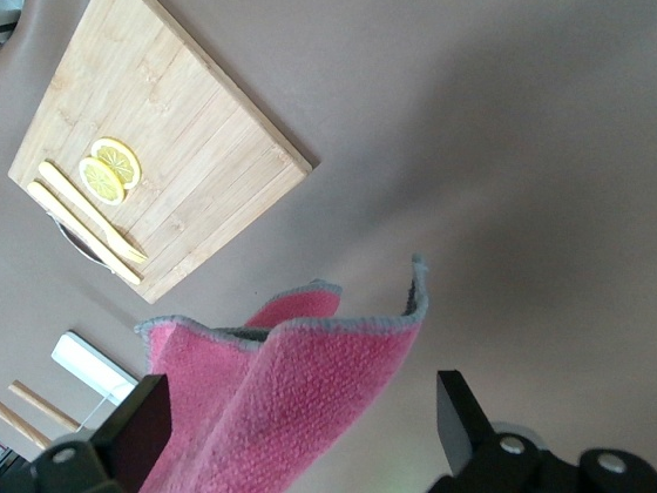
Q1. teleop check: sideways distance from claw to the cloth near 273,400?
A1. 1.1 centimetres left.

